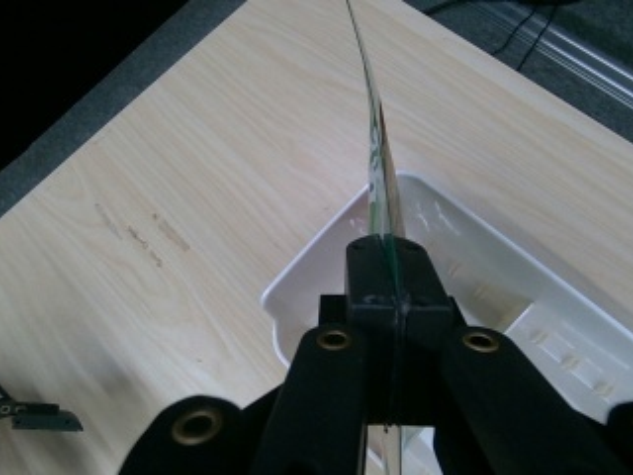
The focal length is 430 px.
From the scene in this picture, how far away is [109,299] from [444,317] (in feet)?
1.187

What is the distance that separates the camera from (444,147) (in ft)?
1.178

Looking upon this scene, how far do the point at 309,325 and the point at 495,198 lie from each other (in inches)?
7.03

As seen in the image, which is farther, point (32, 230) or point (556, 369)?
point (32, 230)

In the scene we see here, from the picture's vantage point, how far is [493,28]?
43.54 inches

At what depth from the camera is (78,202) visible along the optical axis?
16.17 inches

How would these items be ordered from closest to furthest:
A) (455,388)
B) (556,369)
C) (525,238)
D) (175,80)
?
(455,388)
(556,369)
(525,238)
(175,80)

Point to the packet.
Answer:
(374, 149)

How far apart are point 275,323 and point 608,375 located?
219 mm

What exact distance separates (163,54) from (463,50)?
1046 millimetres

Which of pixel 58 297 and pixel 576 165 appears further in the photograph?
pixel 58 297

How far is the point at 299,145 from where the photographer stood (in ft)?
1.263

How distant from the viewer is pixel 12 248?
0.409m

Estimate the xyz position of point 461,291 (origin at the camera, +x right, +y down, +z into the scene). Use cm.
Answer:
(10.8, 4.0, 31.5)

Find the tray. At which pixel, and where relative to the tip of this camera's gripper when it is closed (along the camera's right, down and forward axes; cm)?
(513, 297), offset (11.8, 3.4, 17.0)

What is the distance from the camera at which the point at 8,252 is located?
16.08 inches

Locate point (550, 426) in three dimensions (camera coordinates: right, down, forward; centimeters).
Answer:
(2.9, 2.3, 5.1)

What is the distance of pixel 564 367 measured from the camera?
28.3 centimetres

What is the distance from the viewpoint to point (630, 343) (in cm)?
22.1
